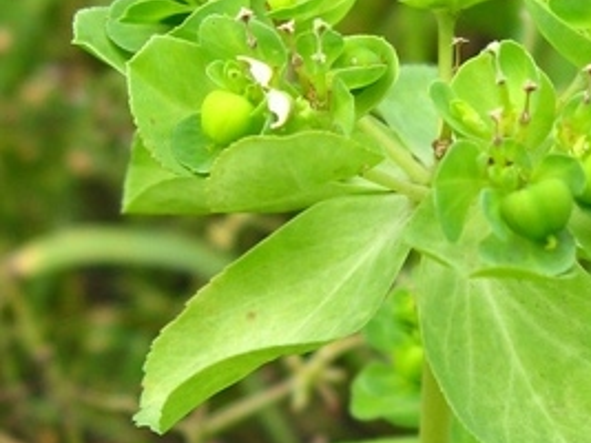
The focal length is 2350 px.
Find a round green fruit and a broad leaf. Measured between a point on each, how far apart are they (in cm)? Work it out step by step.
Round green fruit: at (538, 209), depth ≈ 12.5 cm
Broad leaf: at (277, 302), depth ≈ 13.3 cm
Gap in the image plane ≈ 1.5 cm
Depth gap = 13.3 - 12.5 = 0.8 cm
Total distance = √(gap in the image plane² + depth gap²) = √(1.5² + 0.8²) = 1.7 cm
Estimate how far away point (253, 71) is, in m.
0.128
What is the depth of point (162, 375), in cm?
13.1
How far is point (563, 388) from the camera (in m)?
0.133
